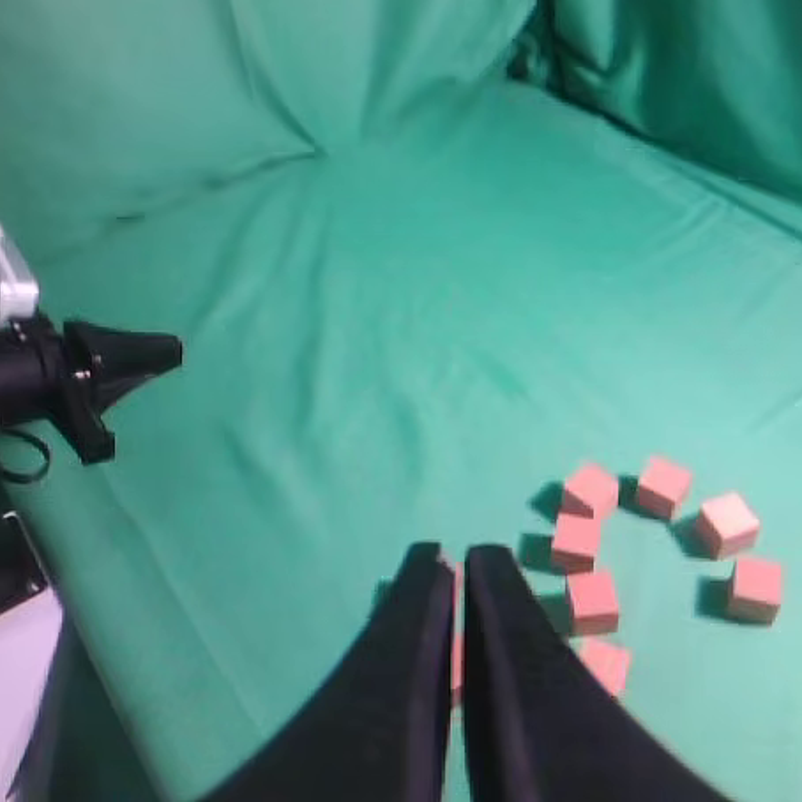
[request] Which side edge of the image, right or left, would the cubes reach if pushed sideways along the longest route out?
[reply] left
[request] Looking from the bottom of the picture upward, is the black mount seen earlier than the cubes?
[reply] no
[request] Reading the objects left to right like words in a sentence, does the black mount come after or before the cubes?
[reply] before
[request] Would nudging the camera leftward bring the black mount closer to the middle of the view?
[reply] yes
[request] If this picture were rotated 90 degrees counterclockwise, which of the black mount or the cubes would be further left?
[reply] the black mount
